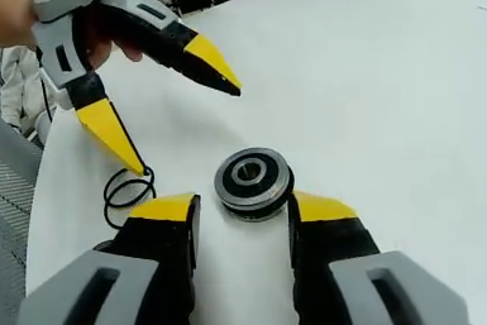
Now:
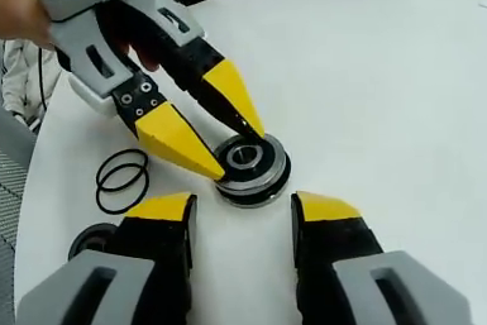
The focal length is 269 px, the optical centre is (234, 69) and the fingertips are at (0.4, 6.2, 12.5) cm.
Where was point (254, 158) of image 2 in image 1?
[258, 174]
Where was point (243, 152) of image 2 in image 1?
[247, 168]
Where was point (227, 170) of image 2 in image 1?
[232, 186]
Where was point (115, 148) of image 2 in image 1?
[121, 164]
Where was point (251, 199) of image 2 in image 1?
[255, 214]
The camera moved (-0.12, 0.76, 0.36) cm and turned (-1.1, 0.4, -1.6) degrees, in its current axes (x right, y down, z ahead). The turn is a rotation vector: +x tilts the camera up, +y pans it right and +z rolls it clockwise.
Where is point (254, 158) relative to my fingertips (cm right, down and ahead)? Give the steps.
Same point in image 1: (258, 174)
Lens distortion: too large to triangulate
Depth by eye ≈ 13.2 cm
Right of the camera ≈ 1.0 cm
Down from the camera ≈ 4.6 cm
From the fingertips = (right, down, depth) − fingertips = (1.0, 4.6, 13.2) − (0.4, 6.2, 12.5) = (0.6, -1.6, 0.7) cm
Is that point where the fingertips would close? maybe
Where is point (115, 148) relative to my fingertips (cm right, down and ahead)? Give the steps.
Same point in image 1: (121, 164)
Lens distortion: too large to triangulate
Depth by eye ≈ 19.7 cm
Right of the camera ≈ -9.7 cm
Down from the camera ≈ 6.5 cm
From the fingertips = (right, down, depth) − fingertips = (-9.7, 6.5, 19.7) − (0.4, 6.2, 12.5) = (-10.1, 0.3, 7.2) cm
Is that point where the fingertips would close? no
